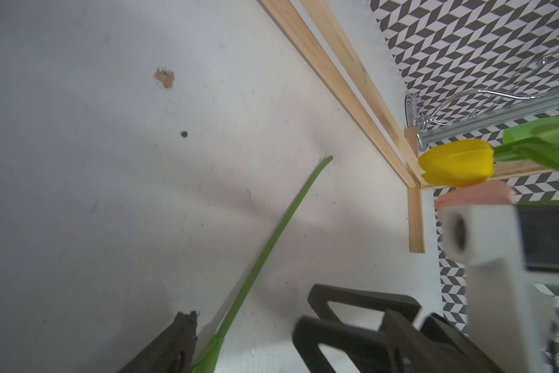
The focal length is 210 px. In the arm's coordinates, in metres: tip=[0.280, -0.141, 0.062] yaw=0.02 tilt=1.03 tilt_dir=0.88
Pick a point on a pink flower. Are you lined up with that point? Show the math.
Pink flower: at (475, 195)
Going straight down, the gripper lands at: (222, 302)
Gap right in the picture ≈ 0.094 m
Gap up in the picture ≈ 0.058 m
Picture right, in the arm's axes = (cos(yaw), sin(yaw)) = (cos(0.02), sin(0.02)) = (1.000, 0.020)
Picture up, in the arm's axes = (-sin(yaw), cos(yaw)) = (-0.020, 1.000)
Move = gap right × picture right + gap up × picture up = 0.094 × (1.000, 0.020) + 0.058 × (-0.020, 1.000) = (0.093, 0.060) m
Goal = tip + move = (0.280, -0.141) + (0.093, 0.060) = (0.373, -0.081) m
Distance to move = √(0.093² + 0.060²) = 0.111 m
Lined up (within 0.02 m)? 0.111 ≥ 0.02, so no
